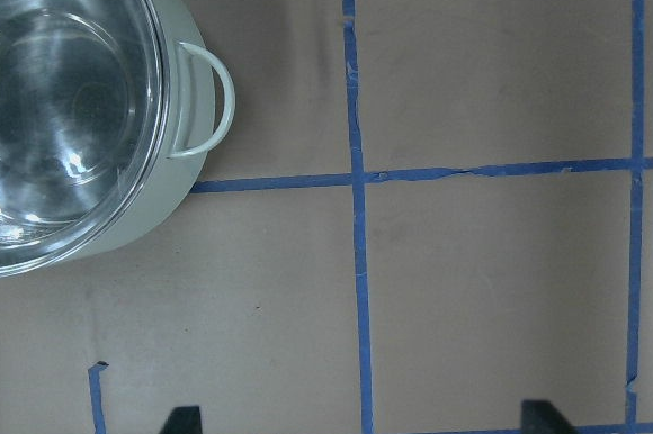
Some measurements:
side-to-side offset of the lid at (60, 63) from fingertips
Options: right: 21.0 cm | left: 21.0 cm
left: 21.0 cm
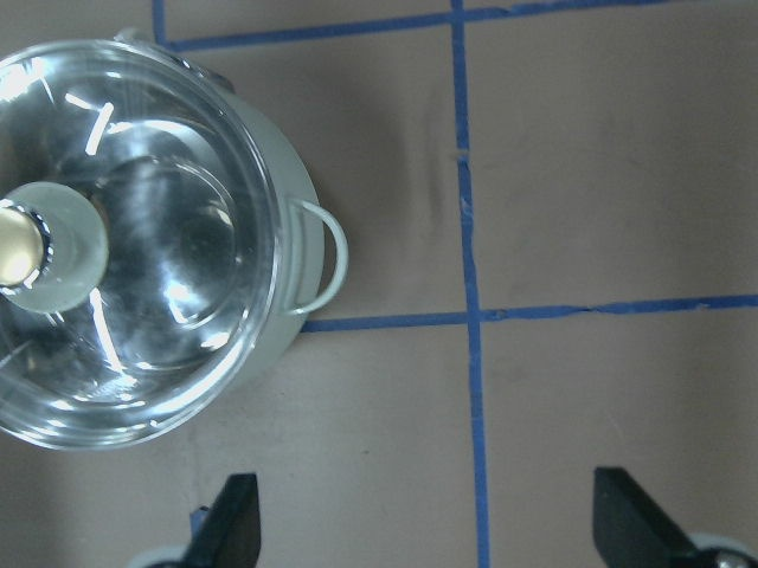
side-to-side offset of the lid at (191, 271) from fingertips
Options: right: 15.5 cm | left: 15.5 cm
left: 15.5 cm
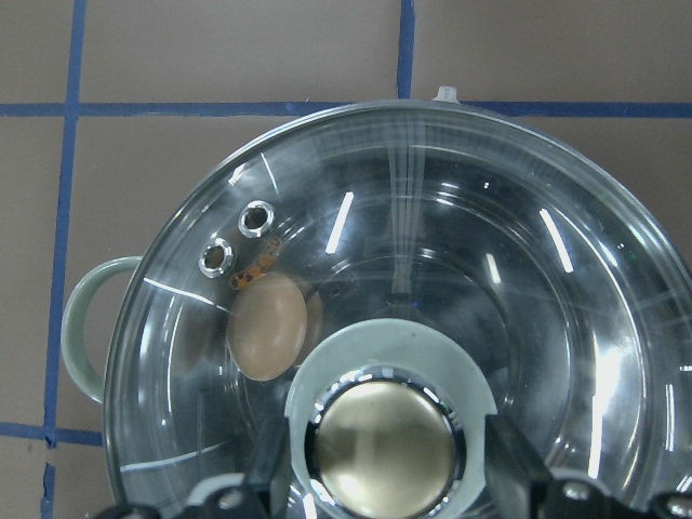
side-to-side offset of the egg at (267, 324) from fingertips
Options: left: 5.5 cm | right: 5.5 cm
left: 5.5 cm
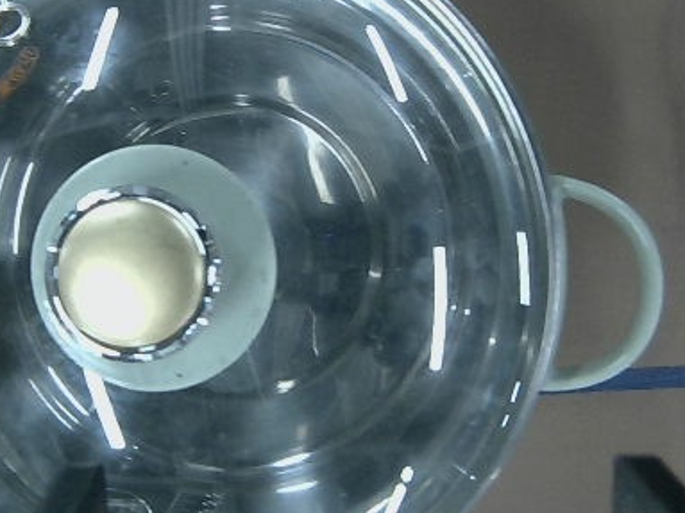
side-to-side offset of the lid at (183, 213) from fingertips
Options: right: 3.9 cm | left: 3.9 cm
left: 3.9 cm
